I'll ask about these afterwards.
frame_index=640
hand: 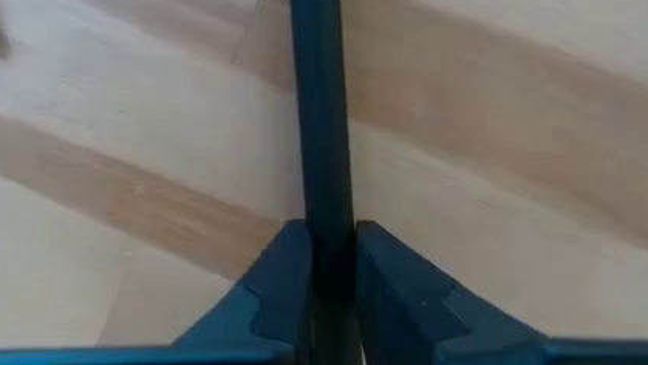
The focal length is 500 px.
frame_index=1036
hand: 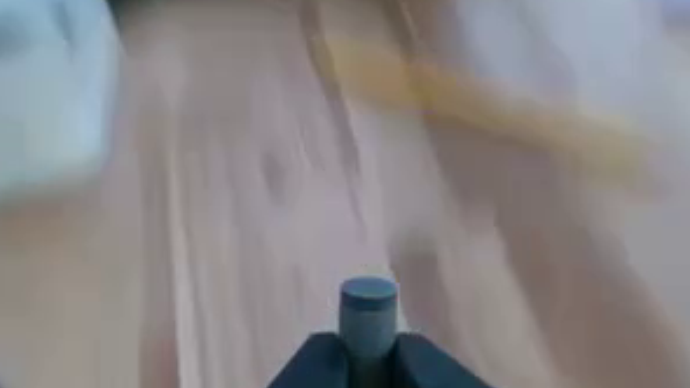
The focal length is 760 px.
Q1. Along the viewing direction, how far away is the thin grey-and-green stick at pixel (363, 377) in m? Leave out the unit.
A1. 0.101

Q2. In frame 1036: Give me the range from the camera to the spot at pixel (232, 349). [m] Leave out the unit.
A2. 0.286

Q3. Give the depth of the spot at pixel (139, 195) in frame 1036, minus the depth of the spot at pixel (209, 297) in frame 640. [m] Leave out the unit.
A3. 0.227

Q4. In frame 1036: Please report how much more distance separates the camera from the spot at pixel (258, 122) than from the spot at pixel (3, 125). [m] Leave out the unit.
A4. 0.049

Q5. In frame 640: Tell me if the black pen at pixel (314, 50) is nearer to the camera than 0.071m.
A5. No

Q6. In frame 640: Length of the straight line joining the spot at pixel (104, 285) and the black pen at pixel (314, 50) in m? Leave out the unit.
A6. 0.076

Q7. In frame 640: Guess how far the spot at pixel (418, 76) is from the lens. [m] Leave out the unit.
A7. 0.111

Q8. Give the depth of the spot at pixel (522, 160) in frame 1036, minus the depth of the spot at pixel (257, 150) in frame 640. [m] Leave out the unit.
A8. 0.212

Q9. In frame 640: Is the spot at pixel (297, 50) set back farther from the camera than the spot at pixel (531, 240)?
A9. No

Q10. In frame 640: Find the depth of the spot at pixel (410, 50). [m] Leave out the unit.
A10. 0.110

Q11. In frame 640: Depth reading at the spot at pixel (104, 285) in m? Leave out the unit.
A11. 0.119

